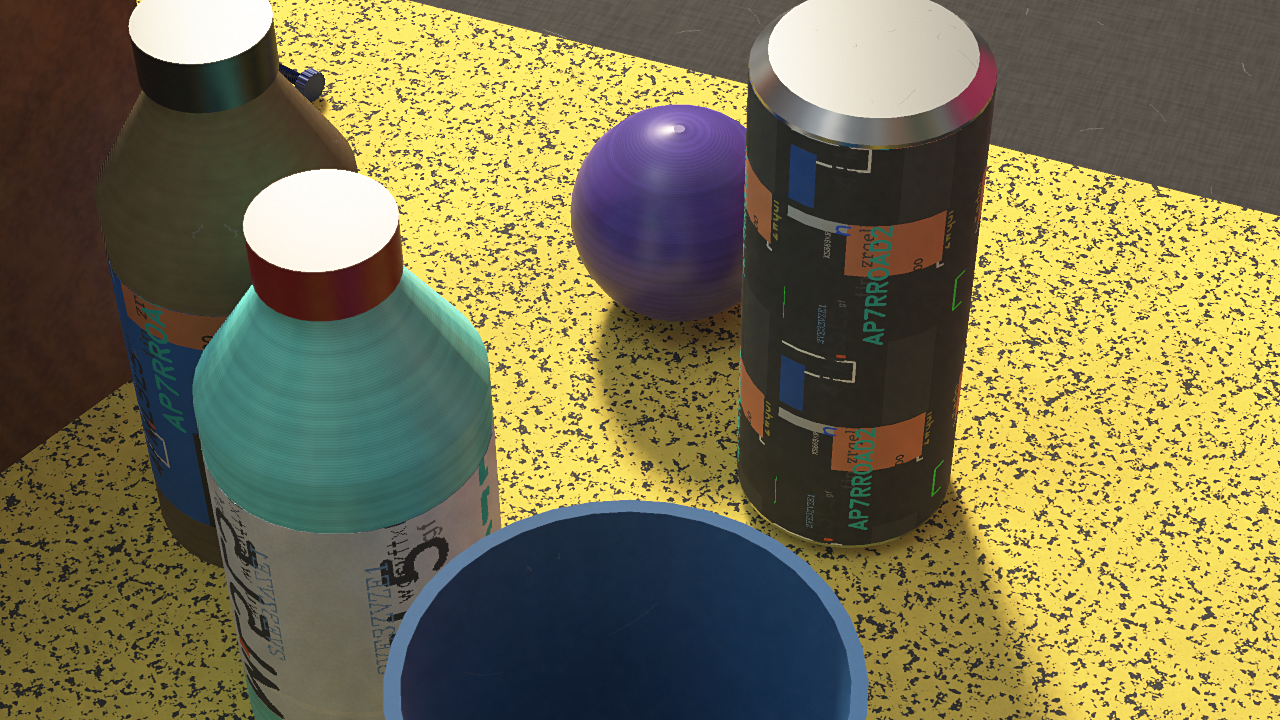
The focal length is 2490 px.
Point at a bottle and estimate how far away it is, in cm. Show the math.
Position in the image: (338, 444)
Edge pixels: (205, 470), (493, 418)
Apparent size = sqrt((493 - 205)^2 + (470 - 418)^2) = 293 px
True size: about 6.0 cm
Distance = focal length * true size / apparent size = 2490 * 6.0 / 293 = 51.0 cm
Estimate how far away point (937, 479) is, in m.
0.601
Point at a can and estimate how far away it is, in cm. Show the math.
Position in the image: (858, 263)
Edge pixels: (742, 269), (973, 276)
Apparent size = sqrt((973 - 742)^2 + (276 - 269)^2) = 231 px
True size: about 5.2 cm
Distance = focal length * true size / apparent size = 2490 * 5.2 / 231 = 56.1 cm
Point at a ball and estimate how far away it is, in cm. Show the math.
Position in the image: (665, 212)
Edge pixels: (654, 318), (660, 106)
Apparent size = sqrt((660 - 654)^2 + (318 - 106)^2) = 212 px
True size: about 5.5 cm
Distance = focal length * true size / apparent size = 2490 * 5.5 / 212 = 64.6 cm
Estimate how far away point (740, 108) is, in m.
0.730
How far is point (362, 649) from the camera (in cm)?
52.6
